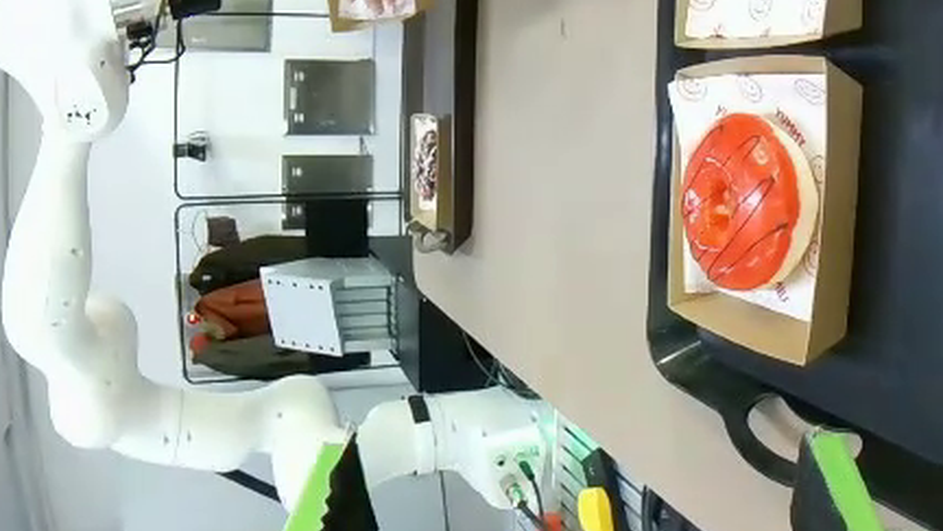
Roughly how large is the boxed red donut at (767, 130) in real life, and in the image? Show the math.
Physical size ≈ 15.2 cm
Edge pixels: (762, 352), (765, 55)
Size in the image = √((765 - 762)² + (352 - 55)²) = 297 px
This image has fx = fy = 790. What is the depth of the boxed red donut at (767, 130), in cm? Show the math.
Depth = focal length × physical size / size in the image = 790 × 15.2 / 297 = 40.4 cm
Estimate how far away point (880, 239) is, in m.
0.358
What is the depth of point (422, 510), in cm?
480.8
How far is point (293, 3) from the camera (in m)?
4.188
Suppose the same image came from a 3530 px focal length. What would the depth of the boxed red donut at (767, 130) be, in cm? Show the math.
Depth = focal length × physical size / size in the image = 3530 × 15.2 / 297 = 180.7 cm
